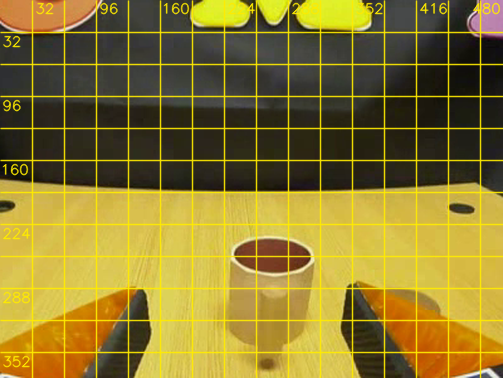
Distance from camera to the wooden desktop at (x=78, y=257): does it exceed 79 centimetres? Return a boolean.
False
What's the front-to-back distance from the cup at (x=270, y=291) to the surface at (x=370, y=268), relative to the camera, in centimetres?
18.2
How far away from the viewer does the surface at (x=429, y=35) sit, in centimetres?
64.7
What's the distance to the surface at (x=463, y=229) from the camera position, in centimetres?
54.9
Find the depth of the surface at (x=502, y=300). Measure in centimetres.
37.1
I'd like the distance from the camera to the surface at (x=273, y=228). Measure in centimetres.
56.6
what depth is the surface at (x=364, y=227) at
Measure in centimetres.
56.8
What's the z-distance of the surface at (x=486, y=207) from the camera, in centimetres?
62.5
